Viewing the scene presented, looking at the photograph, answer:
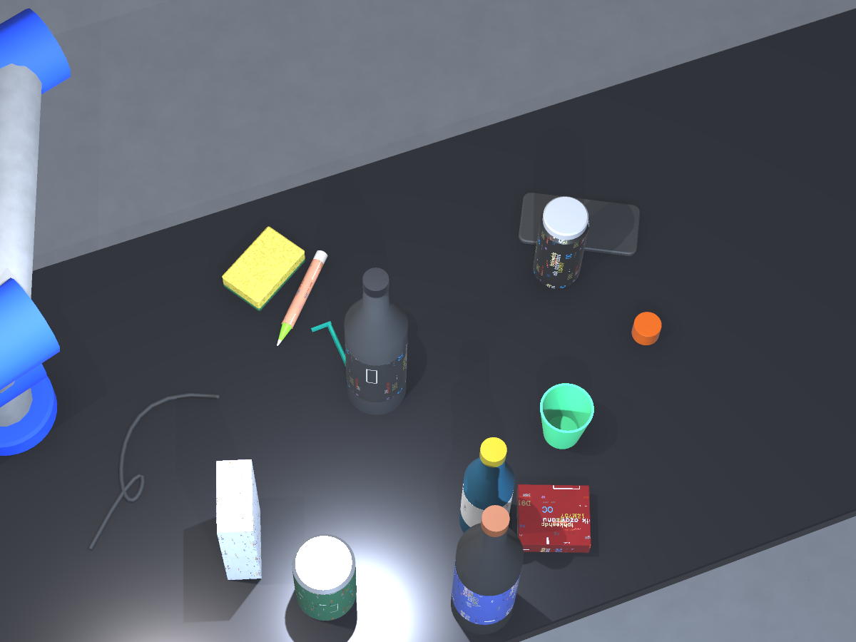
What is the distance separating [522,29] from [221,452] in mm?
1382

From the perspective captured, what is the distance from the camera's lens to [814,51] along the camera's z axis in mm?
2620

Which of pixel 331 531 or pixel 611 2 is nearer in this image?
pixel 331 531

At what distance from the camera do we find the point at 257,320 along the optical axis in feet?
7.92

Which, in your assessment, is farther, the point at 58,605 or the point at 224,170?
the point at 224,170

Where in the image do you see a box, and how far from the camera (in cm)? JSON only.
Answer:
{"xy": [553, 518], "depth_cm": 227.3}

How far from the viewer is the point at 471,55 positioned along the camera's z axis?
3409mm

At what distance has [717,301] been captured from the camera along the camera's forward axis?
2.44m

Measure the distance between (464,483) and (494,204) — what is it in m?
0.48

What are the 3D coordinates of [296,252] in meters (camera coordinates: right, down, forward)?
(-0.172, -0.090, 2.429)

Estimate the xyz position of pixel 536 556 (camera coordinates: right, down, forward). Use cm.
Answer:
(13.3, 28.9, 228.1)

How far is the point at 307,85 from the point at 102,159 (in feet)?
1.29

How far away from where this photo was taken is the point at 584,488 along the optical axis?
7.517ft

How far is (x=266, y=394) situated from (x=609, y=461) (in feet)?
1.46

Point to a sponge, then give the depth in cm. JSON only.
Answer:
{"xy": [263, 268], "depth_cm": 241.7}

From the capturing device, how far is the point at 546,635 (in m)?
2.93

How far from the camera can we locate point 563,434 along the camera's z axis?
2280 mm

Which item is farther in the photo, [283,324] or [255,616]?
[283,324]

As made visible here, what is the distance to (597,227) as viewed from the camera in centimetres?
247.7
